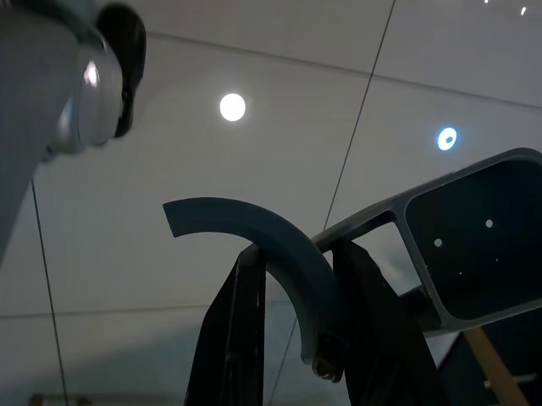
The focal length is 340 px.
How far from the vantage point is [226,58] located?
23.27 inches

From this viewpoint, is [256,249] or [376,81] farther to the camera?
[376,81]

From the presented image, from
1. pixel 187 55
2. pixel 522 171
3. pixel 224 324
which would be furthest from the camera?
pixel 187 55

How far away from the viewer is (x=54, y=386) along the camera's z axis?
32.64 inches

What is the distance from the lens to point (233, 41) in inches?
22.94

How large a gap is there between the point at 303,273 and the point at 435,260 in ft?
0.17

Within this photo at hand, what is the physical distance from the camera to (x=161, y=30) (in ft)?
1.81

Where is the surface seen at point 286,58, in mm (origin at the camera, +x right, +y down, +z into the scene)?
(26, -251, 615)

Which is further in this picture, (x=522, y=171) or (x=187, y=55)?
(x=187, y=55)

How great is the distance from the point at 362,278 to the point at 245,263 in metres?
0.03

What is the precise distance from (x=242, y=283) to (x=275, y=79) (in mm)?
594

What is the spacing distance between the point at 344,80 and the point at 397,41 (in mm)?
125

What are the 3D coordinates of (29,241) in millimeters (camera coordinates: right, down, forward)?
(-464, 82, 653)

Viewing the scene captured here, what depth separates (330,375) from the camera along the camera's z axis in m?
0.09

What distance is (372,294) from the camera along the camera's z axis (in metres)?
0.08

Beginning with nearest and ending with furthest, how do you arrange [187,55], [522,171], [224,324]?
[224,324]
[522,171]
[187,55]

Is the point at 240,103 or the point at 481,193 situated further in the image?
the point at 240,103

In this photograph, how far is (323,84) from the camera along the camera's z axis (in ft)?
2.13

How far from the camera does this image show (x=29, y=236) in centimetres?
64.7

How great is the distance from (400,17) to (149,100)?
481 millimetres

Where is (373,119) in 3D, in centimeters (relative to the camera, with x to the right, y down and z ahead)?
(20.7, -16.3, 70.8)

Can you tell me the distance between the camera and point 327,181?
741 mm

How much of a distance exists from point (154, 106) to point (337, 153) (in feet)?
1.21
